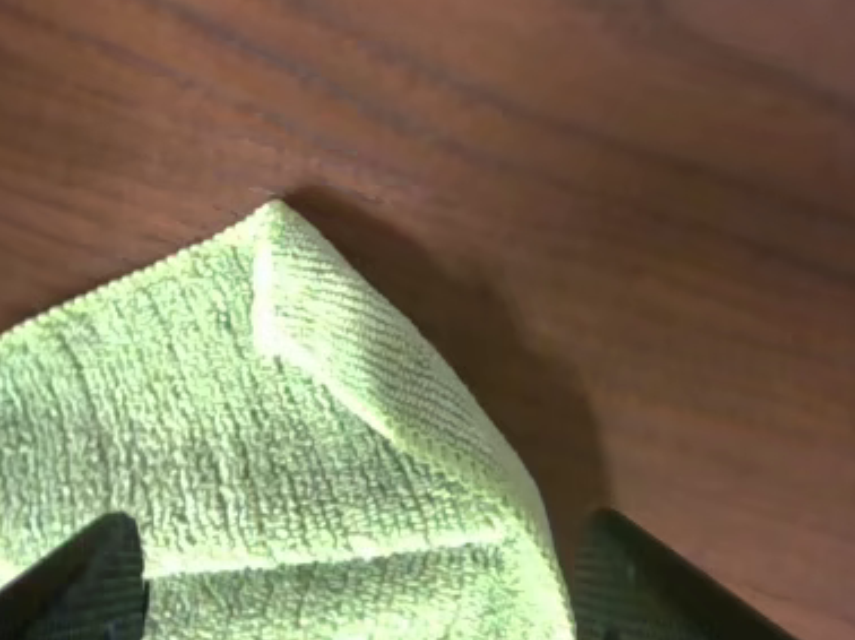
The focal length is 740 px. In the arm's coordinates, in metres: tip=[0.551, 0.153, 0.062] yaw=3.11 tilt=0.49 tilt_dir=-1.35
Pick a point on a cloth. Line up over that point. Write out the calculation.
Cloth: pixel (225, 401)
Spot straight below the gripper: (386, 484)
Error right in the picture ≈ -0.035 m
Error up in the picture ≈ 0.016 m
Picture right, in the arm's axes = (cos(yaw), sin(yaw)) = (cos(3.11), sin(3.11)) = (-1.000, 0.032)
Picture up, in the arm's axes = (-sin(yaw), cos(yaw)) = (-0.032, -1.000)
Move = error right × picture right + error up × picture up = -0.035 × (-1.000, 0.032) + 0.016 × (-0.032, -1.000) = (0.034, -0.017) m
Goal = tip + move = (0.551, 0.153) + (0.034, -0.017) = (0.585, 0.136) m
Length of the move = √(0.034² + (-0.017)²) = 0.038 m
Lined up before the move (within 0.02 m)? 0.038 ≥ 0.02, so no
